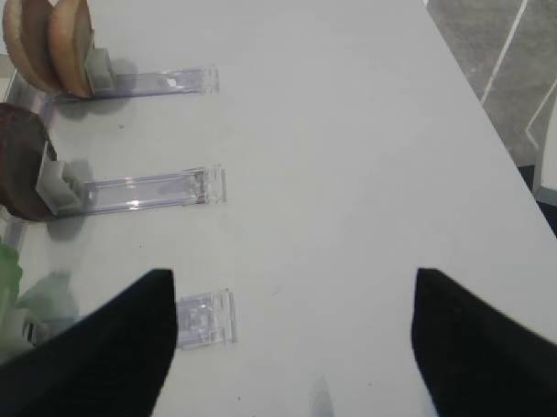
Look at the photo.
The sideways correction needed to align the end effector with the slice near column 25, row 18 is 192 mm left.
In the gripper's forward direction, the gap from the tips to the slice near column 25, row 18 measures 246 mm.
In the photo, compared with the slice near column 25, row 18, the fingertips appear lower.
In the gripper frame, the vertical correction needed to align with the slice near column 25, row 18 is 74 mm up.
